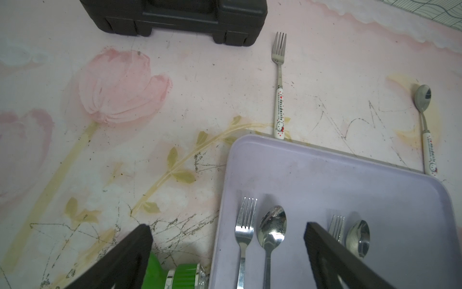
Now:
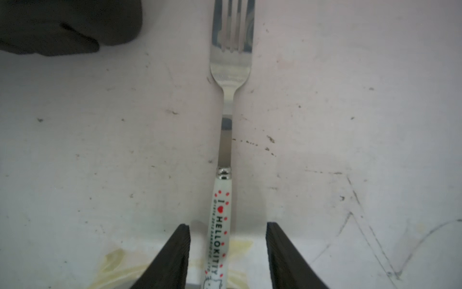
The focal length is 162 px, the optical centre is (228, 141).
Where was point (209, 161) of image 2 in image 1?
[272, 86]
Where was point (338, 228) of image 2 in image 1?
[320, 116]
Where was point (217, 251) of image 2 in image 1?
[281, 112]
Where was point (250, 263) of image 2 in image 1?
[290, 127]
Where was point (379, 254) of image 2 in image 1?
[336, 128]
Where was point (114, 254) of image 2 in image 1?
[236, 117]
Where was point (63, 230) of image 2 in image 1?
[216, 105]
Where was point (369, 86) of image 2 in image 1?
[320, 71]
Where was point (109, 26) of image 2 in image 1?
[252, 38]
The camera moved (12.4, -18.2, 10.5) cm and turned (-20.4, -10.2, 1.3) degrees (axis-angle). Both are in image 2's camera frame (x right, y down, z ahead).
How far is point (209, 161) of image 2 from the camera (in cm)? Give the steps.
Match in image 1: (272, 86)
Lens distortion: small
Without the rotation = (272, 86) rotated by (20.4, 10.2, -1.3) degrees = (318, -1)
Shift in y = -1 − 161 = -162 px
Pixels from centre = -1 − 141 = -142 px
Depth = (focal length × move down − pixels from centre × move ahead) ÷ shift = (162 × (-18.2) − (-142) × 10.5) ÷ (-162) = (-2948.4 − (-1491)) ÷ (-162) = -1457.4 ÷ (-162) = 9.0 cm
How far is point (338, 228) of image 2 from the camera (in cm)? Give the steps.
Match in image 1: (320, 116)
Lens distortion: small, but non-square pixels can throw off triangulation
Estimated depth ≈ 10.5 cm
